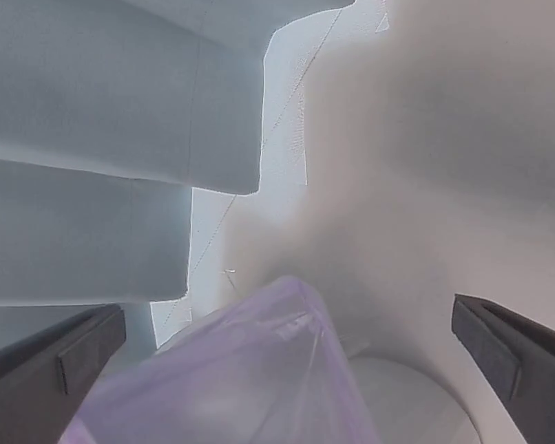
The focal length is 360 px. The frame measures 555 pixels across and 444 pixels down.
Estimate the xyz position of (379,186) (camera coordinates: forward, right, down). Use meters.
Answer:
(0.316, 0.093, -0.030)

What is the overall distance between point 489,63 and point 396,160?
114 mm

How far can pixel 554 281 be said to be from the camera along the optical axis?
0.694 feet

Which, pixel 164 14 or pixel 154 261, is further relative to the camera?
pixel 154 261

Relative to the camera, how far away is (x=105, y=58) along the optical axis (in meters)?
0.260

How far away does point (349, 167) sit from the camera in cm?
34.0

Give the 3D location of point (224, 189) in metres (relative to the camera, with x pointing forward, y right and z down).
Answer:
(0.371, -0.055, -0.033)

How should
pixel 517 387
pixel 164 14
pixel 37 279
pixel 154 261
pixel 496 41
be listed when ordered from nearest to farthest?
pixel 517 387 → pixel 496 41 → pixel 164 14 → pixel 37 279 → pixel 154 261

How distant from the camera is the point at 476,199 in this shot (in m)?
0.253

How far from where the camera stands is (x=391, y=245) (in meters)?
0.310

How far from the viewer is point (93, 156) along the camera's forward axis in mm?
261

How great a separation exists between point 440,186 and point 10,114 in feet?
1.100

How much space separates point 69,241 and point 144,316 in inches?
9.03

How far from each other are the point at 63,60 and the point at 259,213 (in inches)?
10.75

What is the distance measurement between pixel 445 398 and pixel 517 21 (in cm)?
30.5

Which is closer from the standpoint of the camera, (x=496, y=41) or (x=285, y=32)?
(x=496, y=41)

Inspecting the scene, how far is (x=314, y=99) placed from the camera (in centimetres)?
37.3

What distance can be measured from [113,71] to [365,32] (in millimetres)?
247

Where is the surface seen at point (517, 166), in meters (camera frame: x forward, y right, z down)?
(0.227, 0.176, -0.034)

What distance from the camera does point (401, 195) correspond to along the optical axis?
11.84 inches

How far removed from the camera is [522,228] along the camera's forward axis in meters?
0.227

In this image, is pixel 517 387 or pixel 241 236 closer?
pixel 517 387

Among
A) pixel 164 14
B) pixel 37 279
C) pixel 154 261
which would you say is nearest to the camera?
pixel 164 14
